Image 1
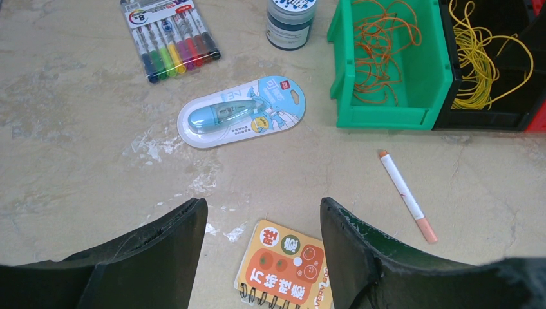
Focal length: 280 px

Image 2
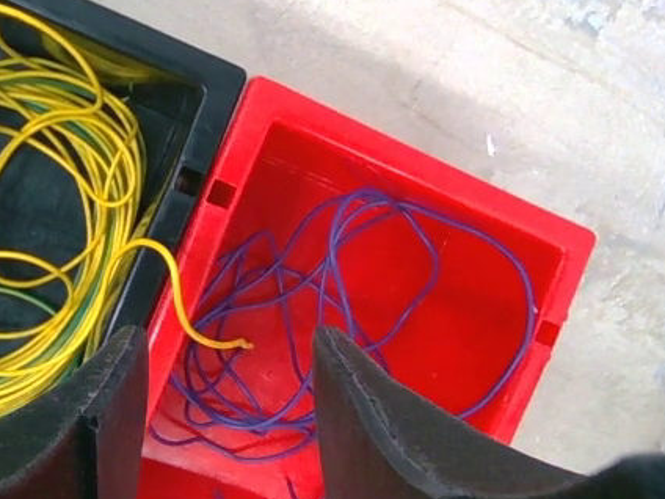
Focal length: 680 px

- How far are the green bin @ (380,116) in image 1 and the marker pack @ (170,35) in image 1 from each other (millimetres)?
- Approximately 297 mm
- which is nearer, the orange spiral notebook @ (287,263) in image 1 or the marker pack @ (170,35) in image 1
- The orange spiral notebook
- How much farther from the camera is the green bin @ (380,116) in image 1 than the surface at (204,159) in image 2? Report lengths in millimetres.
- 141 mm
